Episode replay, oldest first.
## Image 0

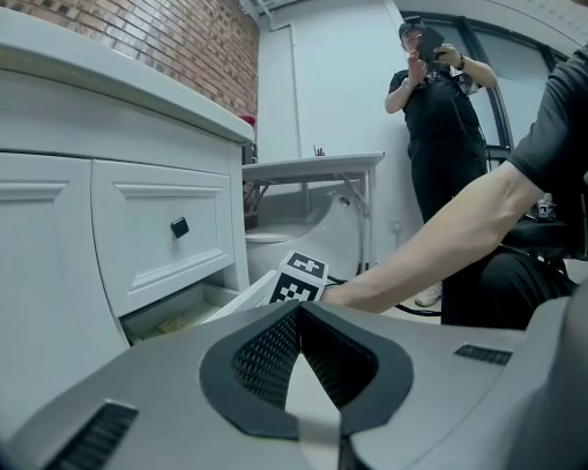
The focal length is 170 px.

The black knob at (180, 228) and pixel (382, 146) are 123.5 centimetres apart.
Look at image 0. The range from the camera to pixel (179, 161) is 26.5 centimetres.
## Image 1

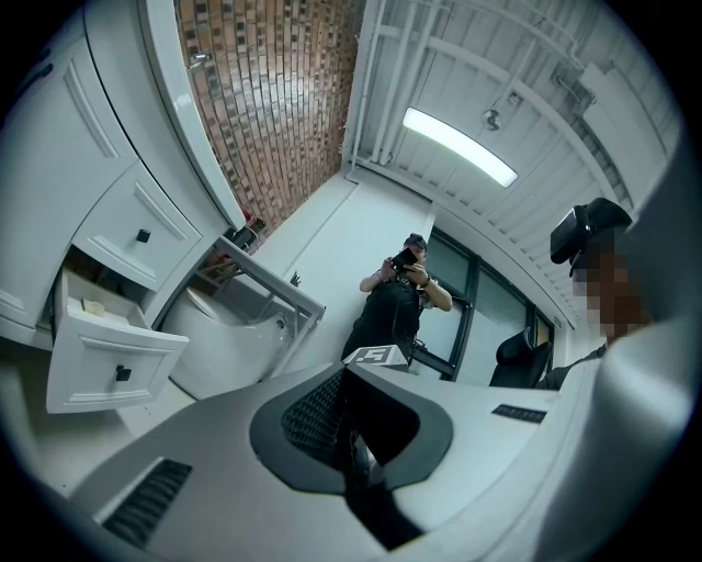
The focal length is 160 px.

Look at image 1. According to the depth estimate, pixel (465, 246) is 201.9 centimetres from the camera.
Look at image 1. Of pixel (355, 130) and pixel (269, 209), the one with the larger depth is pixel (355, 130).
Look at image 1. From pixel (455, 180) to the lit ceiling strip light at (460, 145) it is 46.7 centimetres.
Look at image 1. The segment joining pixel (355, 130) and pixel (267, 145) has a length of 117.4 centimetres.
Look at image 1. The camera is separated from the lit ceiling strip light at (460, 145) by 113.8 centimetres.
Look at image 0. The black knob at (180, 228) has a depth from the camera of 27.5 centimetres.
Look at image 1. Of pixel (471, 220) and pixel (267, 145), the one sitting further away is pixel (471, 220).
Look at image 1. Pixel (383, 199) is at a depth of 177.0 centimetres.
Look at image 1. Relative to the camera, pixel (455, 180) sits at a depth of 155.0 centimetres.
